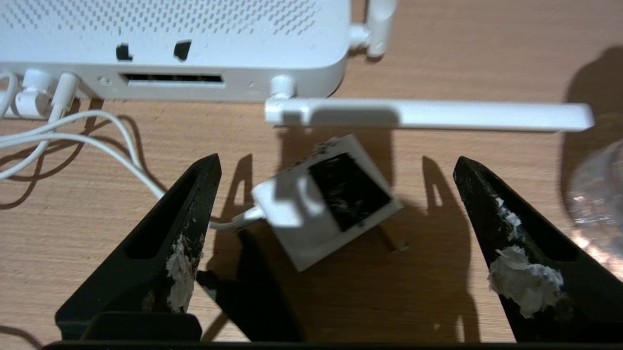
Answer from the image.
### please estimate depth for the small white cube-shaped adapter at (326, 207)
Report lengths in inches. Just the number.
5.5

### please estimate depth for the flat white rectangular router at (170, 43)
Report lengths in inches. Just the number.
6.1

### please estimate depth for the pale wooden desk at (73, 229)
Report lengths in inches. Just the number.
6.3

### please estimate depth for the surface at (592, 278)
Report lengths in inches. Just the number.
2.8

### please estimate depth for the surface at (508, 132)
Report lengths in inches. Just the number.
7.0

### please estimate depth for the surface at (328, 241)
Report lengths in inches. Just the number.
5.3

